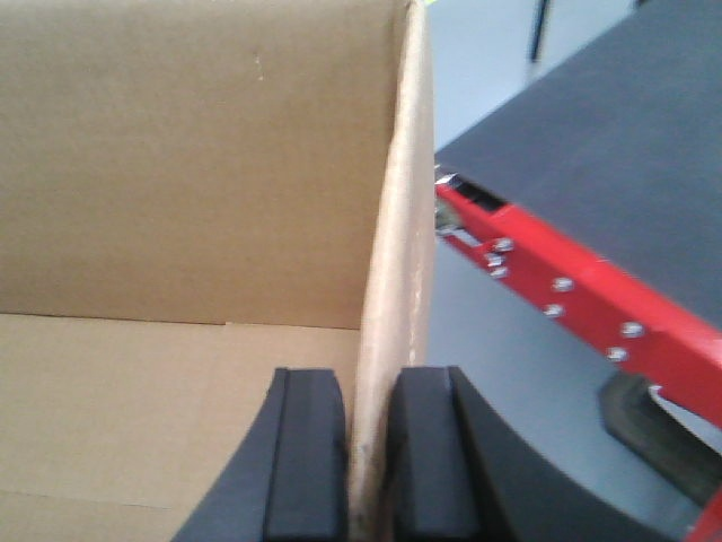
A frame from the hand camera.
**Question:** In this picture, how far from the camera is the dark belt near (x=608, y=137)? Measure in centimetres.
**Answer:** Depth: 64.2 centimetres.

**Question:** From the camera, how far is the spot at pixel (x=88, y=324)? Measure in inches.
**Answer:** Maybe 14.7 inches.

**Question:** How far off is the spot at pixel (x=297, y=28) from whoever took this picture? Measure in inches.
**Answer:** About 7.3 inches from the camera.

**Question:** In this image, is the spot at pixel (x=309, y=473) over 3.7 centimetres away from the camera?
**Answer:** Yes

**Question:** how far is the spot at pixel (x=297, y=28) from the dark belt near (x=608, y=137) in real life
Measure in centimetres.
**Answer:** 55.4 centimetres

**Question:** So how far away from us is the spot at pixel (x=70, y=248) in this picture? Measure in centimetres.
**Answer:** Its depth is about 31.9 centimetres.

